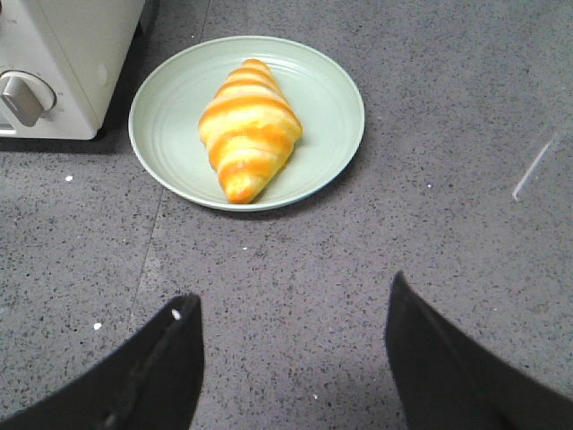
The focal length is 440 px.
Assess if point 170,160 is at a larger distance from the camera than point 499,378.
Options: Yes | No
-> Yes
Pick the farther one: point 400,331 or point 160,53.
Options: point 400,331 | point 160,53
-> point 160,53
Judging by depth only, is point 281,81 nearer to the viewer than point 423,319?
Options: No | Yes
-> No
What distance is point 115,313 from the camera at?
Options: 305 mm | 158 mm | 589 mm
-> 305 mm
If I drew a straight line from point 281,81 to point 115,313, how long would it be?
Options: 252 mm | 544 mm | 370 mm
-> 252 mm
What is the Euclidean distance between point 423,319 and point 170,160?
Options: 307 mm | 602 mm | 157 mm
-> 307 mm
